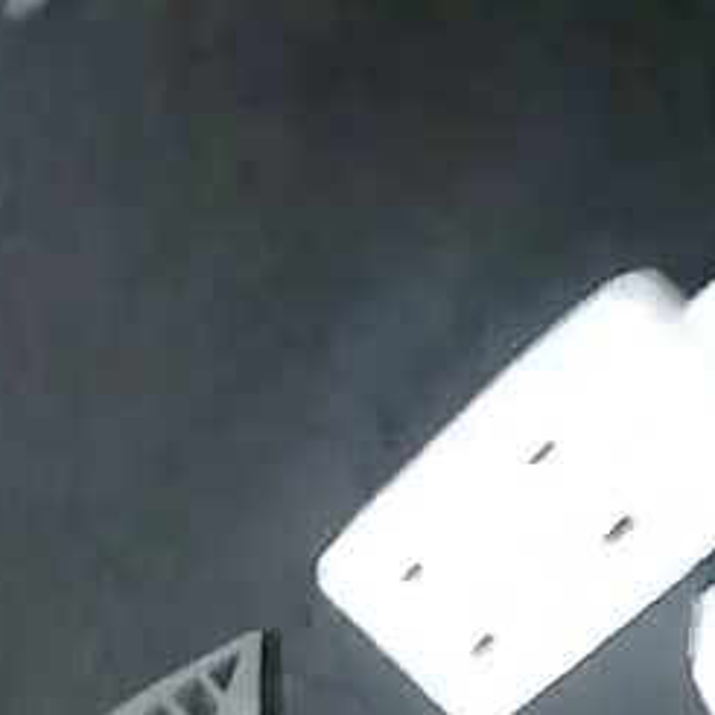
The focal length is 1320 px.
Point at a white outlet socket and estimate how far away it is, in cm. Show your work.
Pixel: (567, 500)
Opposite edges: (486, 385), (678, 581)
Apparent size = √((678 − 486)² + (581 − 385)²) = 274 px
True size ≈ 3.1 cm
Distance from the camera = focal length × true size ÷ apparent size = 1320 × 3.1 ÷ 274 = 14.9 cm
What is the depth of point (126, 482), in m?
0.185
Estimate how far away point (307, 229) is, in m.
0.170
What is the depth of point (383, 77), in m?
0.163
